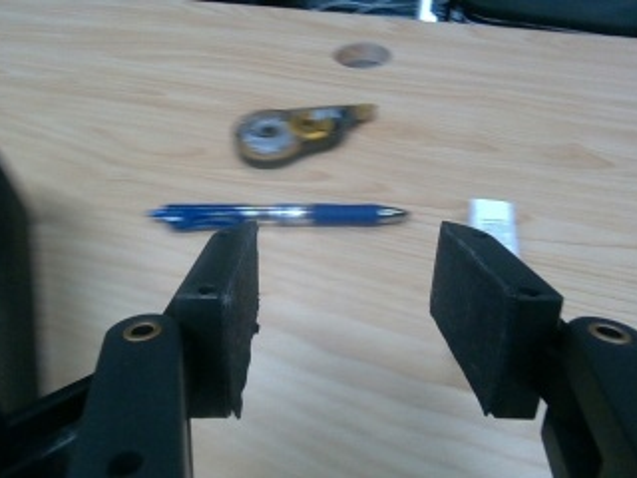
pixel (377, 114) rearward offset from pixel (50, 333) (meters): 0.113
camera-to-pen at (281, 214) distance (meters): 0.240
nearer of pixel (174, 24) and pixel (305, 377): pixel (305, 377)
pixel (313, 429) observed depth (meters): 0.172
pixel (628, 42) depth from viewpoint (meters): 0.377
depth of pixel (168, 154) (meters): 0.297
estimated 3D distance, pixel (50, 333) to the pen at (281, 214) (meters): 0.130
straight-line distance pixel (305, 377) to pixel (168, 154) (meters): 0.189
